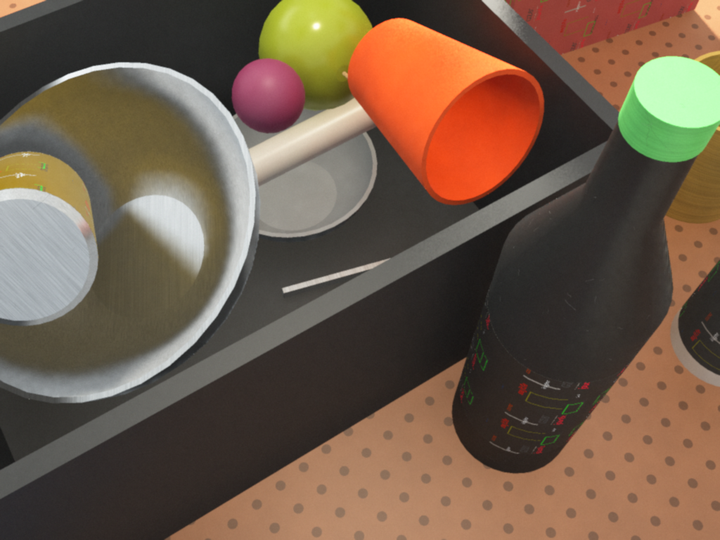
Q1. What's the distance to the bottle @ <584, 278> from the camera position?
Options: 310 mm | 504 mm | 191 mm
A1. 310 mm

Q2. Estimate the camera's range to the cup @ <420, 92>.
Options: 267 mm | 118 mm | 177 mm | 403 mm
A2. 403 mm

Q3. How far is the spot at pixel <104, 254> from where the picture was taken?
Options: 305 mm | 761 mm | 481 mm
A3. 481 mm

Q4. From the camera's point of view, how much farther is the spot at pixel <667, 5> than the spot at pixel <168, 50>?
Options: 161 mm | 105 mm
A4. 161 mm

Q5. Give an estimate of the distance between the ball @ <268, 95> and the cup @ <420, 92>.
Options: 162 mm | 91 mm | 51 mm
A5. 91 mm

